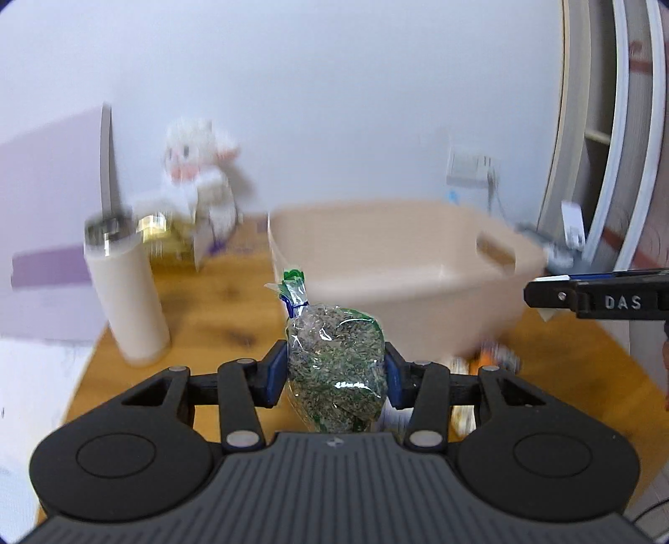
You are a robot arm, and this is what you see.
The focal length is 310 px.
Estimate the distance from the camera to the white plush toy seen at (196, 176). Give it in mm. Just the number.
=> 495
What's the distance to the cream tumbler seen at (125, 293) from the camera position? Give it in mm. Just the number.
=> 242
Give me the depth of the wooden table seen at (208, 301). Give it in mm. Just the number.
=> 391
What's the camera depth reading for pixel (351, 109)? Give it in mm. Just the number.
=> 600
depth of pixel (438, 147) relative to pixel (148, 361), how much more
Give it in mm. Just the number.
=> 393
